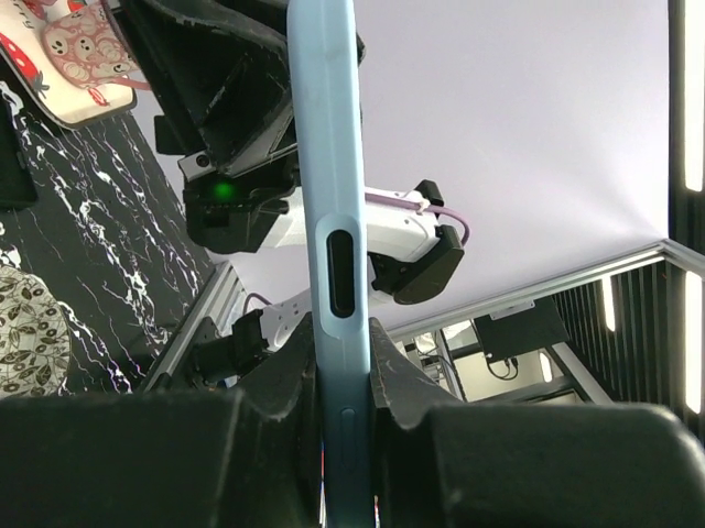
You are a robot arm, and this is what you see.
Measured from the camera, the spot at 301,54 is 7.5 centimeters away.
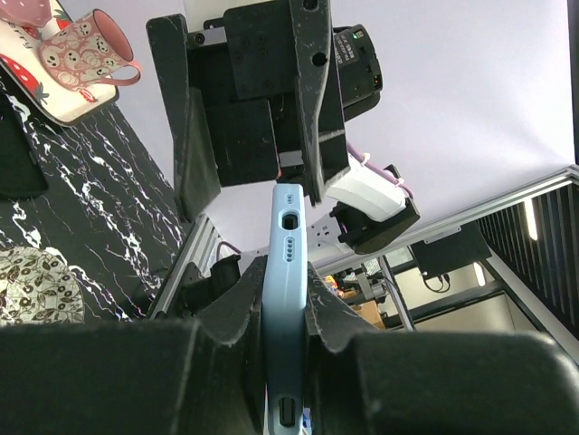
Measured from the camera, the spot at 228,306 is 9.1 centimeters away.
